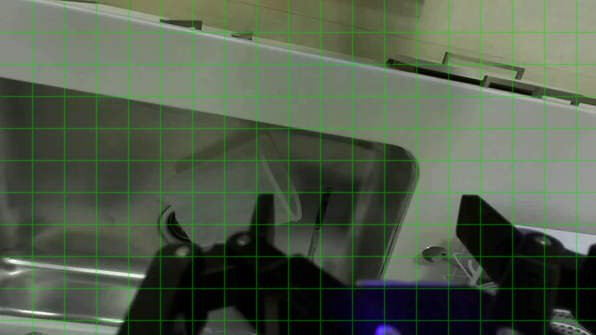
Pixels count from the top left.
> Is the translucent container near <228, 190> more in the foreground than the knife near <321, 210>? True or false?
True.
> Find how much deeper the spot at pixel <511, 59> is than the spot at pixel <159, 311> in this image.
124 cm more distance.
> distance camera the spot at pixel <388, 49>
130 cm from the camera.
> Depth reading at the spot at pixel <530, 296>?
8 cm or so.
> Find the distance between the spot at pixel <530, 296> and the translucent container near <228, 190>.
The distance is about 54 cm.
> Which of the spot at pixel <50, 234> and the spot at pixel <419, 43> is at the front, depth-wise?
Closer: the spot at pixel <50, 234>
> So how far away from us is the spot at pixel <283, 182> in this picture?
The camera is 60 cm from the spot at pixel <283, 182>.
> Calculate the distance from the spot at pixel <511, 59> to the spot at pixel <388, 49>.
I get 48 cm.
